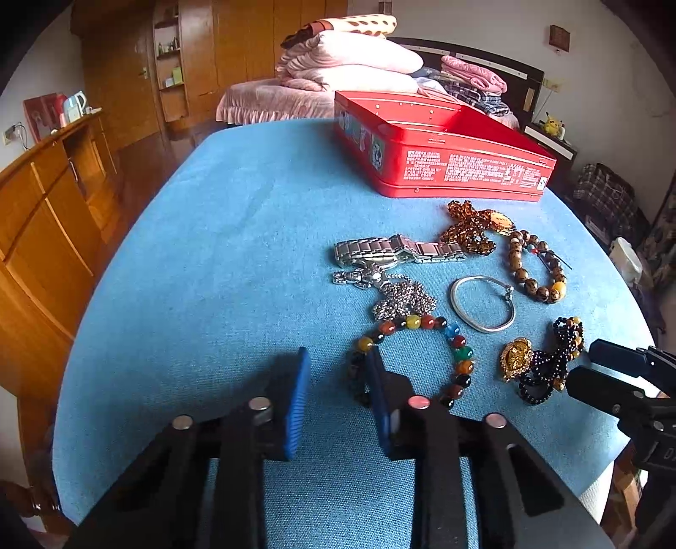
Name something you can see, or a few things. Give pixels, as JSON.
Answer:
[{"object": "multicoloured bead bracelet", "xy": [422, 350]}]

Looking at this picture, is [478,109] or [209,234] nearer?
[209,234]

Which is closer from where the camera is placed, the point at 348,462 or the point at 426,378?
the point at 348,462

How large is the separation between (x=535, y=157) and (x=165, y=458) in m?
0.368

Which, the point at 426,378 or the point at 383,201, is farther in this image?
the point at 383,201

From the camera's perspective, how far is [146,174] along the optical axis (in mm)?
1526

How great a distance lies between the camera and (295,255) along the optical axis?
0.172 metres

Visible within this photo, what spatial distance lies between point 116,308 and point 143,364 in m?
0.059

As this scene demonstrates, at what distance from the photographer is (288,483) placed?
8.6 cm

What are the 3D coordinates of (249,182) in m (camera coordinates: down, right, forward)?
(-0.109, -0.091, 0.241)

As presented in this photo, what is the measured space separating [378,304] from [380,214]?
0.093 metres

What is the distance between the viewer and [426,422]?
6.6cm

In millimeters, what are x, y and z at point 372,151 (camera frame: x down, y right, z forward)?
(-128, 33, 220)

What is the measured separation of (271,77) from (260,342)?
3.568m

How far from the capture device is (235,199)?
0.715ft

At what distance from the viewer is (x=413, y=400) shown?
77 mm

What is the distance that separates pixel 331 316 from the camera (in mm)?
143

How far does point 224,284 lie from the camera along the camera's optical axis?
0.155m
